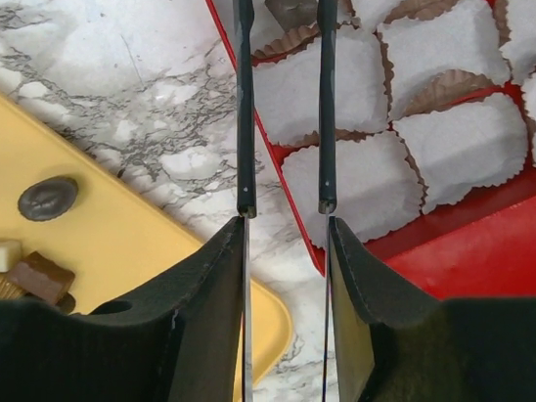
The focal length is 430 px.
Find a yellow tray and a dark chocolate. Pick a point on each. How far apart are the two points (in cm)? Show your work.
Yellow tray: pixel (112, 240), depth ~ 29.2 cm
Dark chocolate: pixel (37, 275), depth ~ 27.3 cm
Offset in the image plane ~ 4.5 cm
Depth offset = 29.2 - 27.3 = 1.9 cm
Total distance = sqrt(offset in the image plane**2 + depth offset**2) = sqrt(4.5**2 + 1.9**2) = 4.9 cm
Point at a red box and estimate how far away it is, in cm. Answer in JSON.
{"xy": [533, 238], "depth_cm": 32.2}
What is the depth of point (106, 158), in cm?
28.4
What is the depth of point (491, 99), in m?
0.286
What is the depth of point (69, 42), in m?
0.267
